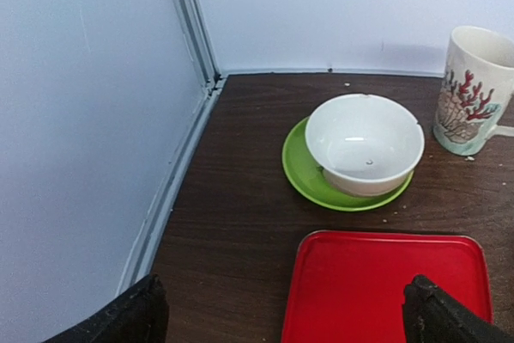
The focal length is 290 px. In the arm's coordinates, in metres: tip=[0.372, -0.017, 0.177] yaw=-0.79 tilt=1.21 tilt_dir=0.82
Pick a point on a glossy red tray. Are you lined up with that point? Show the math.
Glossy red tray: pixel (352, 276)
Where the gripper would land if lowered vertically: (303, 340)
Error right in the image ≈ 0.046 m
Error up in the image ≈ 0.057 m
Image right, in the arm's axes = (cos(yaw), sin(yaw)) = (cos(-0.79), sin(-0.79)) = (0.704, -0.710)
Image up, in the arm's axes = (-sin(yaw), cos(yaw)) = (0.710, 0.704)
Move = error right × image right + error up × image up = 0.046 × (0.704, -0.710) + 0.057 × (0.710, 0.704) = (0.073, 0.007) m
Goal = tip + move = (0.372, -0.017) + (0.073, 0.007) = (0.445, -0.010) m
Distance to move = √(0.073² + 0.007²) = 0.073 m
Lined up (within 0.02 m)? 0.073 ≥ 0.02, so no
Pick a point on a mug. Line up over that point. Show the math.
Mug: pixel (485, 70)
Where the gripper would land if lowered vertically: (303, 340)
Error right in the image ≈ 0.191 m
Error up in the image ≈ 0.181 m
Image right, in the arm's axes = (cos(yaw), sin(yaw)) = (cos(-0.79), sin(-0.79)) = (0.704, -0.710)
Image up, in the arm's axes = (-sin(yaw), cos(yaw)) = (0.710, 0.704)
Move = error right × image right + error up × image up = 0.191 × (0.704, -0.710) + 0.181 × (0.710, 0.704) = (0.263, -0.008) m
Goal = tip + move = (0.372, -0.017) + (0.263, -0.008) = (0.635, -0.025) m
Distance to move = √(0.263² + (-0.008)²) = 0.263 m
Lined up before the move (within 0.02 m)? 0.263 ≥ 0.02, so no
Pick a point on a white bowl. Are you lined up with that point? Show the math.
White bowl: pixel (365, 138)
Where the gripper would land if lowered vertically: (303, 340)
Error right in the image ≈ 0.080 m
Error up in the image ≈ 0.204 m
Image right, in the arm's axes = (cos(yaw), sin(yaw)) = (cos(-0.79), sin(-0.79)) = (0.704, -0.710)
Image up, in the arm's axes = (-sin(yaw), cos(yaw)) = (0.710, 0.704)
Move = error right × image right + error up × image up = 0.080 × (0.704, -0.710) + 0.204 × (0.710, 0.704) = (0.201, 0.087) m
Goal = tip + move = (0.372, -0.017) + (0.201, 0.087) = (0.573, 0.070) m
Distance to move = √(0.201² + 0.087²) = 0.219 m
Lined up (within 0.02 m)? 0.219 ≥ 0.02, so no
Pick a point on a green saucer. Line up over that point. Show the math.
Green saucer: pixel (304, 173)
Where the gripper would land if lowered vertically: (303, 340)
Error right in the image ≈ 0.007 m
Error up in the image ≈ 0.172 m
Image right, in the arm's axes = (cos(yaw), sin(yaw)) = (cos(-0.79), sin(-0.79)) = (0.704, -0.710)
Image up, in the arm's axes = (-sin(yaw), cos(yaw)) = (0.710, 0.704)
Move = error right × image right + error up × image up = 0.007 × (0.704, -0.710) + 0.172 × (0.710, 0.704) = (0.127, 0.116) m
Goal = tip + move = (0.372, -0.017) + (0.127, 0.116) = (0.499, 0.099) m
Distance to move = √(0.127² + 0.116²) = 0.172 m
Lined up before the move (within 0.02 m)? 0.172 ≥ 0.02, so no
